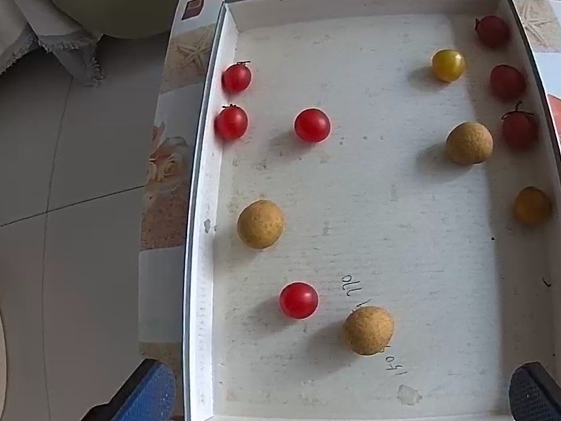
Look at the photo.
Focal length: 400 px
A person stands in front of the camera, facing it. Which of their hands, left or right, is farther from the shallow white tray located at (403, 229)?
a) left
b) right
Answer:
b
Would the centre of the photo get closer to the shallow white tray located at (403, 229) if the shallow white tray located at (403, 229) were nudged slightly rightward?
a) no
b) yes
Answer:
a
